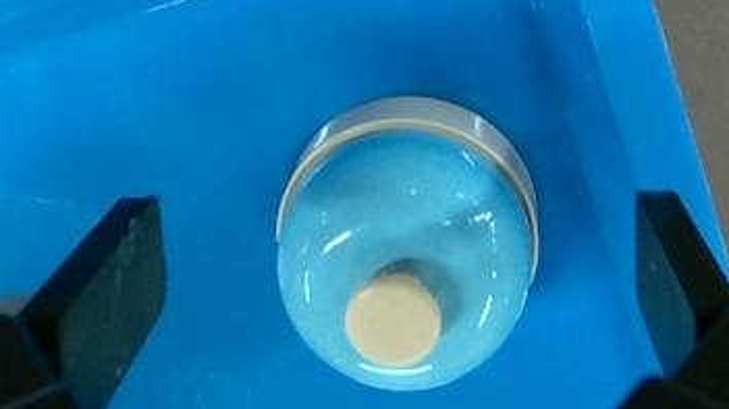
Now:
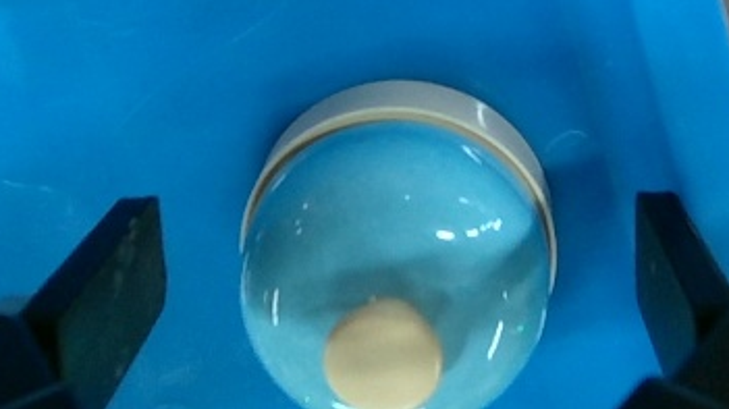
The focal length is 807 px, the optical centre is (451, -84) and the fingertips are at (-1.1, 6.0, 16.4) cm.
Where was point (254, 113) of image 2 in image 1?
[285, 127]
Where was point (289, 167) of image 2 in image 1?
[315, 169]
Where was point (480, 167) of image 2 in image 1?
[474, 167]
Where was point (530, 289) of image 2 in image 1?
[515, 269]
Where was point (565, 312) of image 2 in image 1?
[550, 292]
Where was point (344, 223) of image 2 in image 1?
[361, 215]
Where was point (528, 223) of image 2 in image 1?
[514, 214]
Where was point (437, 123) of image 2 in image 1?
[436, 131]
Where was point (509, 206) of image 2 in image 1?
[498, 200]
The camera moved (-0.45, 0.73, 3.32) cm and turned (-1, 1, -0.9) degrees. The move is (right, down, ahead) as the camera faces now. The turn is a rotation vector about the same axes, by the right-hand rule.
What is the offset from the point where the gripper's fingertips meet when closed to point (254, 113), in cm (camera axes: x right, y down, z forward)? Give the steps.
Same point in image 1: (285, 127)
Lens distortion: small
With the camera's turn undone = (285, 127) rotated by (1, -1, 0.9) degrees = (268, 110)
Disparity in x = 268 - 254 = 14 px
Pixels from centre = 268 - 451 = -183 px
Depth = (focal length · move right - pixels from centre · move ahead) / disparity = (807 · (-0.45) - (-183) · 3.32) / 14 = (-363.15 - (-607.56)) / 14 = 244.41 / 14 = 17.5 cm
Right of the camera = (x - centre x) · depth / focal length = (254 - 451) · 17.5 / 807 = -4.3 cm
Down from the camera = (y - centre y) · depth / focal length = (113 - (-84)) · 17.5 / 807 = 4.3 cm
From the fingertips = (right, down, depth) - fingertips = (-4.3, 4.3, 17.5) - (-1.1, 6.0, 16.4) = (-3.2, -1.7, 1.1) cm
Would closing now pinch that exact spot? maybe
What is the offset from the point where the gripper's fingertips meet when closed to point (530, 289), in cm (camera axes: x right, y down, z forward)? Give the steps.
Same point in image 1: (515, 269)
Lens distortion: small
With the camera's turn undone = (515, 269) rotated by (1, -1, 0.9) degrees = (495, 253)
Disparity in y = 253 - 289 = -36 px
Pixels from centre = 253 - (-84) = 337 px
Depth = (focal length · move down - pixels from centre · move ahead) / disparity = (807 · 0.73 - 337 · 3.32) / (-36) = (589.11 - 1118.84) / (-36) = -529.73 / (-36) = 14.7 cm
Right of the camera = (x - centre x) · depth / focal length = (530 - 451) · 14.7 / 807 = 1.4 cm
Down from the camera = (y - centre y) · depth / focal length = (289 - (-84)) · 14.7 / 807 = 6.8 cm
From the fingertips = (right, down, depth) - fingertips = (1.4, 6.8, 14.7) - (-1.1, 6.0, 16.4) = (2.5, 0.8, -1.7) cm
Would closing now pinch that exact spot? maybe
